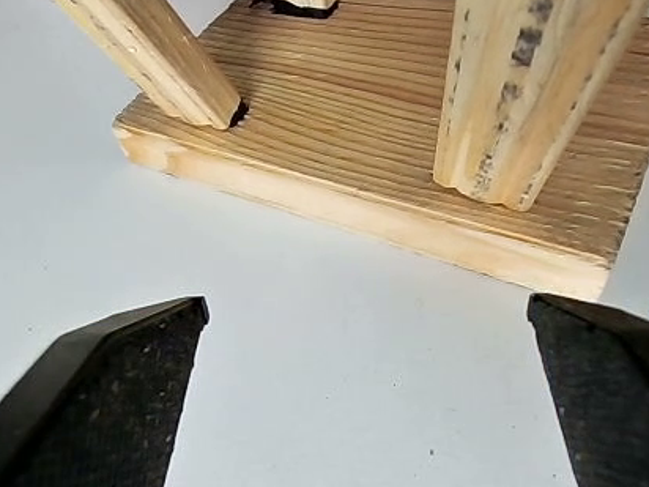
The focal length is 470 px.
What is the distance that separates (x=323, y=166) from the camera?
207mm

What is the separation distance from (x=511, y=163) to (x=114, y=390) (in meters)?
0.131

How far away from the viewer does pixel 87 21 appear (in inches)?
7.59

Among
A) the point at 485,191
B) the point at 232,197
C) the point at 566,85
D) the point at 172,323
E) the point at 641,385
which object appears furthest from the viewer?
the point at 232,197

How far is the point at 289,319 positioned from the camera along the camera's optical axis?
197 millimetres

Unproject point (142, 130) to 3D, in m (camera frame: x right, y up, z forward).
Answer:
(-0.087, 0.054, 0.240)

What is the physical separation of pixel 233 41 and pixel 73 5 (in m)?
0.098

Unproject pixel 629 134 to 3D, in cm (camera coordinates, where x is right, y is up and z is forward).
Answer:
(11.5, 4.1, 17.7)

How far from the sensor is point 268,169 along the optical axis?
0.214 m

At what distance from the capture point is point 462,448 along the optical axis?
0.495 feet

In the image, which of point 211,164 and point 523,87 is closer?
point 523,87

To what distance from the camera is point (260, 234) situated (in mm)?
226

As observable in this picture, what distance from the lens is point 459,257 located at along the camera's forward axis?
0.186 m

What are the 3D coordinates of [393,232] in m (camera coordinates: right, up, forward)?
(0.029, 0.004, 0.198)

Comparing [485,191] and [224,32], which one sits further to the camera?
[224,32]

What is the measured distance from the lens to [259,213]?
23.2cm

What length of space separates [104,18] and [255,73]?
80 millimetres

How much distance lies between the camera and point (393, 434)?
0.159 m

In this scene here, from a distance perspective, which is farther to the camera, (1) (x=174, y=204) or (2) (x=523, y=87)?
(1) (x=174, y=204)

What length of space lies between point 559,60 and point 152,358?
0.112 meters

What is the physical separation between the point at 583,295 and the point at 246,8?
240mm

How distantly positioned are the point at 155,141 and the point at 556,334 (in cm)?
20.8

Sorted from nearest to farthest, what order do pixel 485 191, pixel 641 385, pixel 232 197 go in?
pixel 641 385
pixel 485 191
pixel 232 197
